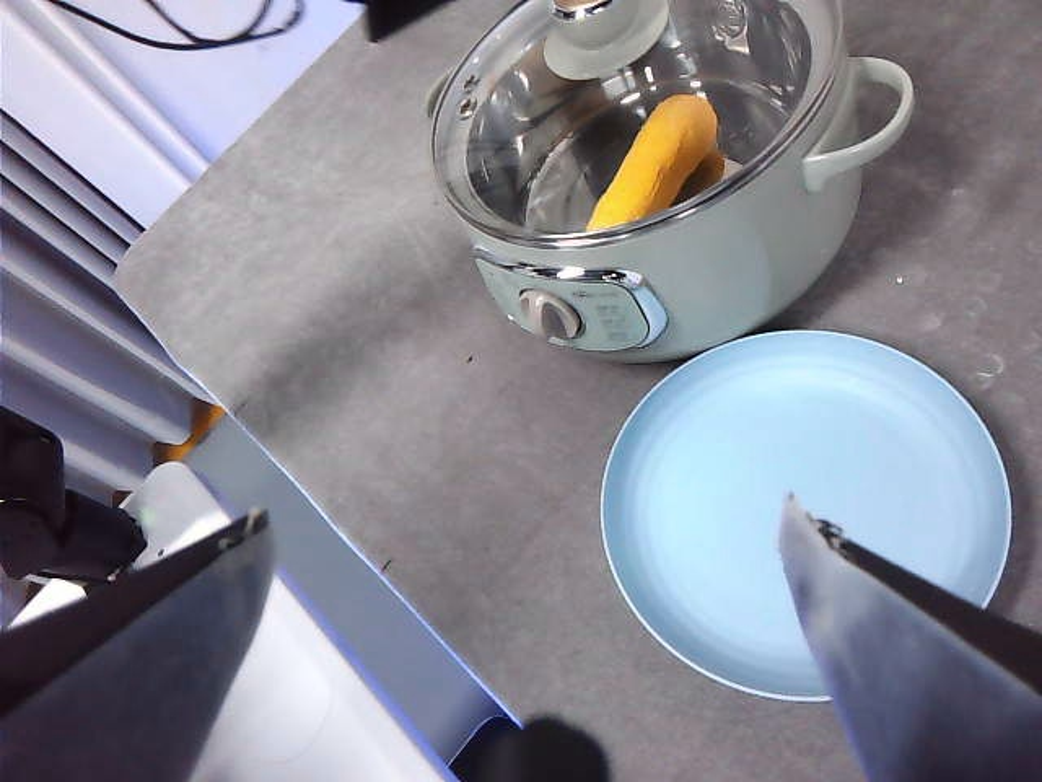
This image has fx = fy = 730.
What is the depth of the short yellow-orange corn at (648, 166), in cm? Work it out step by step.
True size ≈ 4.1 cm
Opposite edges: (629, 152), (682, 190)
Size in pixels = √((682 - 629)² + (190 - 152)²) = 65 px
Distance = focal length · true size / size in pixels = 730 · 4.1 / 65 = 46.0 cm
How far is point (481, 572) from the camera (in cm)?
45.5
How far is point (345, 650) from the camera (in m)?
0.47
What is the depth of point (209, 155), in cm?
142.9
